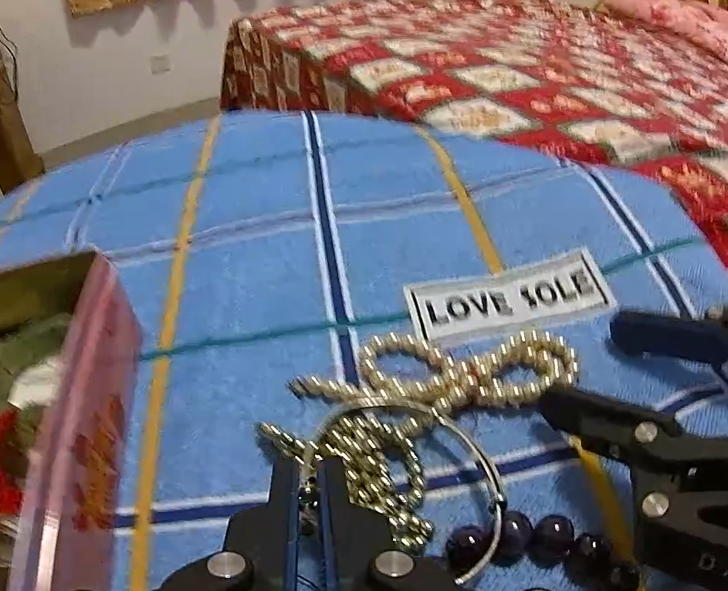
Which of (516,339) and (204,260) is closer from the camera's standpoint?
(516,339)

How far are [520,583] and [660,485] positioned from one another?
0.172ft

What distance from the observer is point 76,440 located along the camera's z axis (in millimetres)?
121

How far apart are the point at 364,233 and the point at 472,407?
114 millimetres

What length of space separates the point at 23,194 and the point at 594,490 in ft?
1.411

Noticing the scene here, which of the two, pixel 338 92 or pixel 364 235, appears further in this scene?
pixel 338 92

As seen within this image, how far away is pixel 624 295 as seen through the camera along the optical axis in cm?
19.9

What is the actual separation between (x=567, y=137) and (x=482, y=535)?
0.356 m

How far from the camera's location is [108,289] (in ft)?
0.555

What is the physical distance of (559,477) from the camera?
0.480 feet

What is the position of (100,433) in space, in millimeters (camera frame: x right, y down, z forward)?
(-90, 47, 140)

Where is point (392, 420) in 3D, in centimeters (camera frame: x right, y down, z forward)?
(1.1, 4.4, 16.4)

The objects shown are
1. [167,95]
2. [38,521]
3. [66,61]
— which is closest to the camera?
[38,521]

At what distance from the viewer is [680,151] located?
35.5 centimetres

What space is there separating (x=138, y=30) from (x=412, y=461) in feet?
7.255

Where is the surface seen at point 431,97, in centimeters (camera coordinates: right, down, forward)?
(7.6, -21.1, 47.4)

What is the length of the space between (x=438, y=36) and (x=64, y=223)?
0.696 meters

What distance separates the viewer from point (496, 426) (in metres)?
0.164

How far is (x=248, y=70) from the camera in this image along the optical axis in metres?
1.112

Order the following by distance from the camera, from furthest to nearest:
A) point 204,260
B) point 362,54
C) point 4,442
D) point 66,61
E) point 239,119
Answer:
point 66,61 → point 362,54 → point 239,119 → point 204,260 → point 4,442

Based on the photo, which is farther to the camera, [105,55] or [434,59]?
[105,55]

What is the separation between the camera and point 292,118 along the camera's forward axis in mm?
369

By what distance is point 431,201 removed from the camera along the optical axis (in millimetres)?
263
